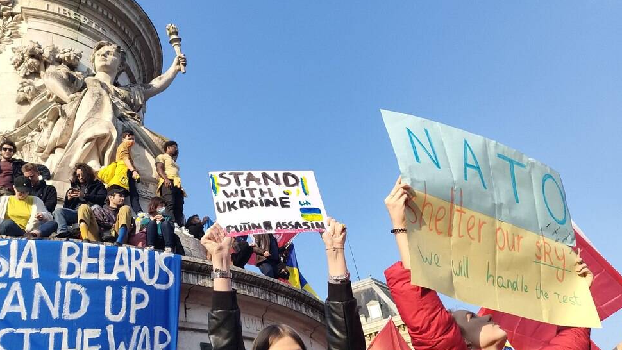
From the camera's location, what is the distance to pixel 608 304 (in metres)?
6.01

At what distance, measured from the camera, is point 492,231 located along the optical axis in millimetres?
4071

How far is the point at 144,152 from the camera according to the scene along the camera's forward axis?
463 inches

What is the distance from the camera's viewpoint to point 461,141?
13.4 ft

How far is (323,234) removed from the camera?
10.8ft

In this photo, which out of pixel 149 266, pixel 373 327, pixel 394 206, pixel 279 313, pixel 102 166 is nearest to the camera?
pixel 394 206

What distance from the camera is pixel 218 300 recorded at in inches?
112

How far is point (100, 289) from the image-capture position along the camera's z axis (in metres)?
6.97

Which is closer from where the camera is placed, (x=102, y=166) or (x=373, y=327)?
(x=102, y=166)

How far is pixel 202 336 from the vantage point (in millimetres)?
7697

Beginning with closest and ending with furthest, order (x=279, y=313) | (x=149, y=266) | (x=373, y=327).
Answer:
1. (x=149, y=266)
2. (x=279, y=313)
3. (x=373, y=327)

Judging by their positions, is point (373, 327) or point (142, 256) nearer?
point (142, 256)

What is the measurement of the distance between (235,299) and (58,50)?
35.4ft

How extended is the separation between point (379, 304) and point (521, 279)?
37.4 metres

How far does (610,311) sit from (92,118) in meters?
8.56

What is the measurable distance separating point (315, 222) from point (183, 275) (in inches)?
73.3

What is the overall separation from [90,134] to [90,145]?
0.64 feet

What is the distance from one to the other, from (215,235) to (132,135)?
849cm

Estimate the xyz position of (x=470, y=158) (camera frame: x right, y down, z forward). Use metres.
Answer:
(0.96, -0.10, 4.13)

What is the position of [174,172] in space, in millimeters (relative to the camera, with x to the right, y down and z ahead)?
(-2261, -47, 11292)

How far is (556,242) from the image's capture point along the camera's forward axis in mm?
4509

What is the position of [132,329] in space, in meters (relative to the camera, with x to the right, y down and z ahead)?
(-1.82, 1.57, 6.91)
